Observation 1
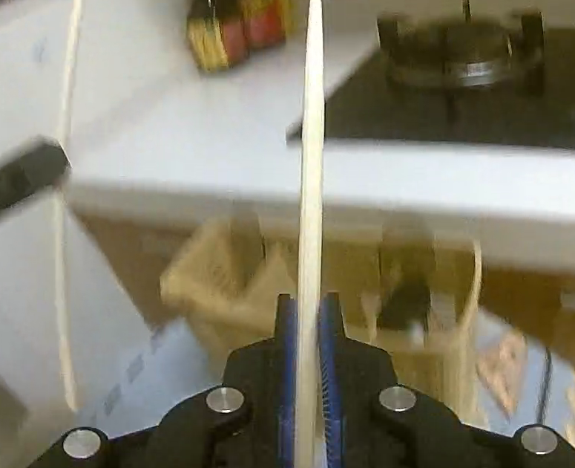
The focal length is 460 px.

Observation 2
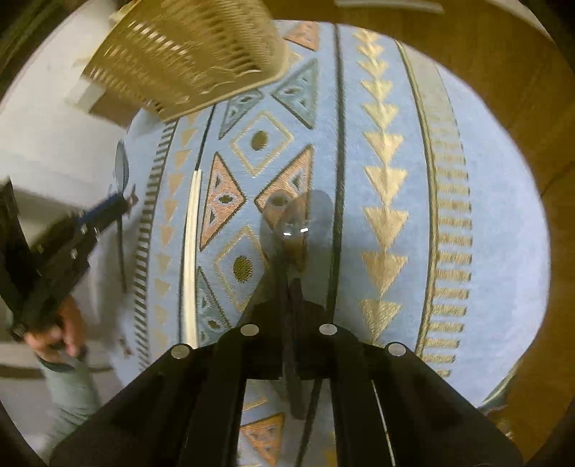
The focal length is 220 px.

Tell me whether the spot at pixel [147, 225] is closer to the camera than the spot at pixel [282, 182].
no
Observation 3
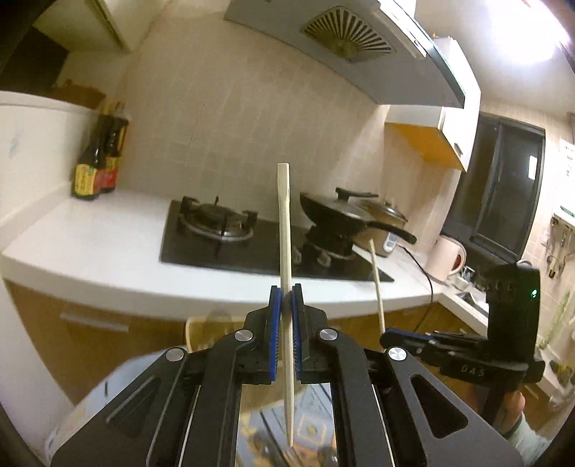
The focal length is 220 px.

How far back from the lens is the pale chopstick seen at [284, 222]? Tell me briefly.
The pale chopstick seen at [284, 222] sits about 14cm away.
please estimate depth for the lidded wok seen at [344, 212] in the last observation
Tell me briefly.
It's roughly 68cm from the lens.
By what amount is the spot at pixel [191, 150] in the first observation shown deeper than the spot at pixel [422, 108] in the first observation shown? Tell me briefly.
About 8cm.
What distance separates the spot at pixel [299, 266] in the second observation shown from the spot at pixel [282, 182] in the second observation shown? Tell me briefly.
~6cm
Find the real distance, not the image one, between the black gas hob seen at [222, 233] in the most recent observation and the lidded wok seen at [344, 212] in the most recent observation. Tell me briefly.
Best guess: 38cm.
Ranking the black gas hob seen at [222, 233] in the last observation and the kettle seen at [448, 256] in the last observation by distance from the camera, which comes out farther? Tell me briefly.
My answer is the kettle.
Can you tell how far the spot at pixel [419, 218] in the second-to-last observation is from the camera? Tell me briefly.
Around 12cm.
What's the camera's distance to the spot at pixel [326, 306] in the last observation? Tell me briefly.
The camera is 45cm from the spot at pixel [326, 306] in the last observation.
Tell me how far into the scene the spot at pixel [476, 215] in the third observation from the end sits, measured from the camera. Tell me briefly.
It's about 31cm away.
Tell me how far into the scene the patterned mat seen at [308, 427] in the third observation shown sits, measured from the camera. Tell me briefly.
The camera is 25cm from the patterned mat seen at [308, 427] in the third observation shown.
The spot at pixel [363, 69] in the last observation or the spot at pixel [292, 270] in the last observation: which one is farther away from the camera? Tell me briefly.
The spot at pixel [363, 69] in the last observation sits farther back.
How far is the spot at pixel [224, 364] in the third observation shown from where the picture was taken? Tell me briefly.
It's 6cm away.
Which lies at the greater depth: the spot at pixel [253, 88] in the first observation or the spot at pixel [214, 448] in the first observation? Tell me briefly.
My answer is the spot at pixel [253, 88] in the first observation.
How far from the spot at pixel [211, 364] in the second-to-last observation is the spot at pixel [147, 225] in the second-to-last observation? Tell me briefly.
Close to 21cm.
